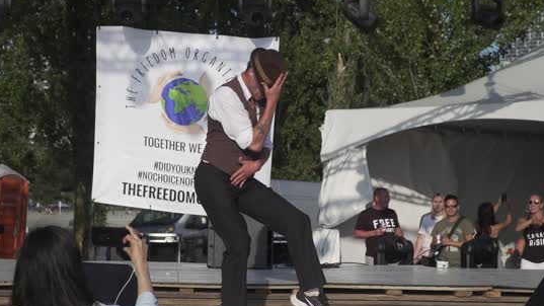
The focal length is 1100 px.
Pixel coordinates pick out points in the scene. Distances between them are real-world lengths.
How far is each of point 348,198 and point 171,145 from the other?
314cm

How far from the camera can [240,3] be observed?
12150mm

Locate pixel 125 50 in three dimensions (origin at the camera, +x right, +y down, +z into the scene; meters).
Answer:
(-1.42, -1.00, 10.64)

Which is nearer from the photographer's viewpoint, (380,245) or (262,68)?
(262,68)

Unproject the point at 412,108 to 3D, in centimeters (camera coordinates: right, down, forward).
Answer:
(159, -50, 1244)

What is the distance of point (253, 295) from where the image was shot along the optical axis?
312 inches

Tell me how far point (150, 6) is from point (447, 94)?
710 cm

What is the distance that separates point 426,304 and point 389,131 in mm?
4516

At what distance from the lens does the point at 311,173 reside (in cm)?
3359

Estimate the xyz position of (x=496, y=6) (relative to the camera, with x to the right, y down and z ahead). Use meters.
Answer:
(2.59, -1.69, 12.66)

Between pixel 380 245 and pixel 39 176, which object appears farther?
pixel 39 176

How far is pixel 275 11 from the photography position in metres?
32.3

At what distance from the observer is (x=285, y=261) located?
1748cm

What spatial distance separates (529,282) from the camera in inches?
340

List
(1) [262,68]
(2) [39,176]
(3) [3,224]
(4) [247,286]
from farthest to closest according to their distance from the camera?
(2) [39,176], (3) [3,224], (4) [247,286], (1) [262,68]

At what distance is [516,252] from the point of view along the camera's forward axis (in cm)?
1352

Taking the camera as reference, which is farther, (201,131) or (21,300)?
(201,131)

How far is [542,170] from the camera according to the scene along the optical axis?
50.0ft

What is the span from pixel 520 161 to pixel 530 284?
684 cm

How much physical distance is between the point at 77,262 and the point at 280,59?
11.4ft

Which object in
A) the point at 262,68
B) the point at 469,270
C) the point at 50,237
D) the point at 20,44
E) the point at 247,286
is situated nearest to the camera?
the point at 50,237

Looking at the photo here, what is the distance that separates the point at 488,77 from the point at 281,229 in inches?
314

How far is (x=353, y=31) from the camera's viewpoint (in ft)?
97.2
